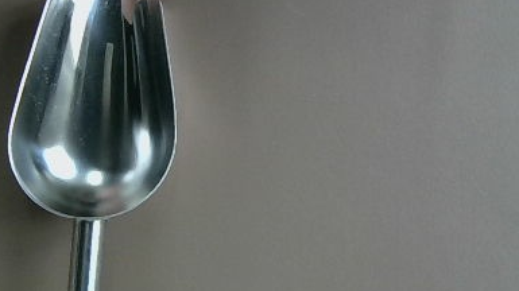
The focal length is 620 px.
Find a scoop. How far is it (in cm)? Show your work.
Position in the image: (95, 117)
Edges: (20, 186), (158, 186)
Span in pixels = 158 - 20 = 138 px
Actual span: about 7.9 cm
Depth = focal length * actual span / span in pixels = 620 * 7.9 / 138 = 35.5 cm
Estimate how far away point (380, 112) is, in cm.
40.3
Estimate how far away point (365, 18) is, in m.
0.40
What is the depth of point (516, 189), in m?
0.41
